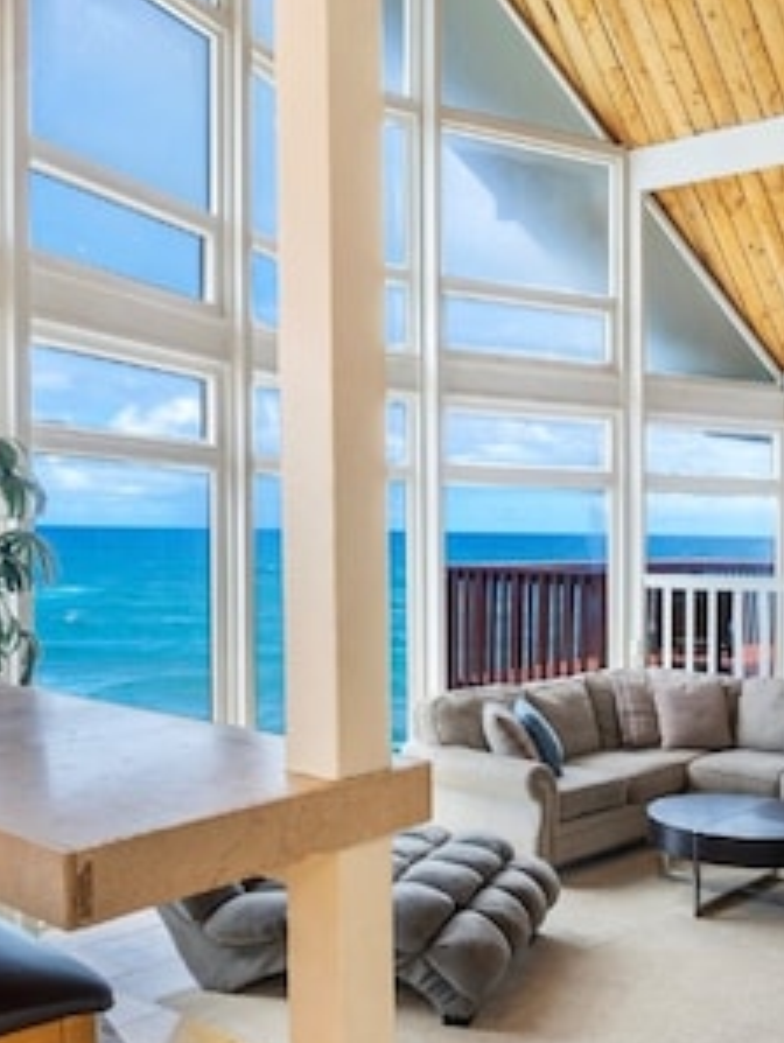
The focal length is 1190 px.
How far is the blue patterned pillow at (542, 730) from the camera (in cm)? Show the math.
Edge pixels: (518, 698), (561, 773)
Physical size ~ 42.5 cm
Size in the image = sqrt((561 - 518)**2 + (773 - 698)**2) = 86 px
Depth = focal length * physical size / size in the image = 1190 * 42.5 / 86 = 588.1 cm
